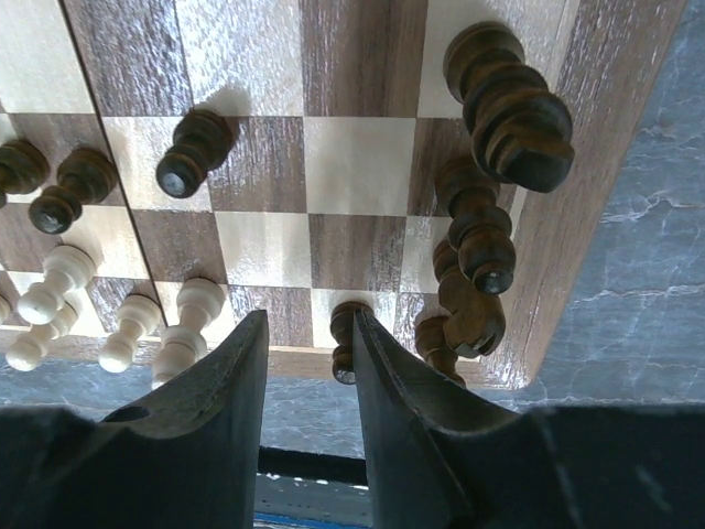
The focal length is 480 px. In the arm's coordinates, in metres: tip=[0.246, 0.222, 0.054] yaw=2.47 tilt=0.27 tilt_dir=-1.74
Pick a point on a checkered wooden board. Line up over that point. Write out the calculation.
Checkered wooden board: pixel (310, 226)
Where the gripper would land: (317, 284)
Gap right in the picture: about -0.002 m
Gap up in the picture: about 0.024 m
Picture right, in the arm's axes = (cos(yaw), sin(yaw)) = (cos(2.47), sin(2.47)) = (-0.783, 0.622)
Picture up, in the arm's axes = (-sin(yaw), cos(yaw)) = (-0.622, -0.783)
Move = gap right * picture right + gap up * picture up = -0.002 * (-0.783, 0.622) + 0.024 * (-0.622, -0.783) = (-0.013, -0.020) m
Goal = tip + move = (0.246, 0.222) + (-0.013, -0.020) = (0.233, 0.202) m
Length of the move = sqrt((-0.013)^2 + (-0.020)^2) = 0.024 m
Already lined up (within 0.02 m)? 0.024 >= 0.02, so no
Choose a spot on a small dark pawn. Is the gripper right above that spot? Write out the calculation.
Small dark pawn: pixel (86, 175)
Where the gripper would land: (317, 284)
Gap right in the picture: about -0.066 m
Gap up in the picture: about 0.043 m
Picture right, in the arm's axes = (cos(yaw), sin(yaw)) = (cos(2.47), sin(2.47)) = (-0.783, 0.622)
Picture up, in the arm's axes = (-sin(yaw), cos(yaw)) = (-0.622, -0.783)
Move = gap right * picture right + gap up * picture up = -0.066 * (-0.783, 0.622) + 0.043 * (-0.622, -0.783) = (0.025, -0.075) m
Goal = tip + move = (0.246, 0.222) + (0.025, -0.075) = (0.271, 0.147) m
Length of the move = sqrt(0.025^2 + (-0.075)^2) = 0.079 m
Lined up (within 0.02 m)? 0.079 >= 0.02, so no
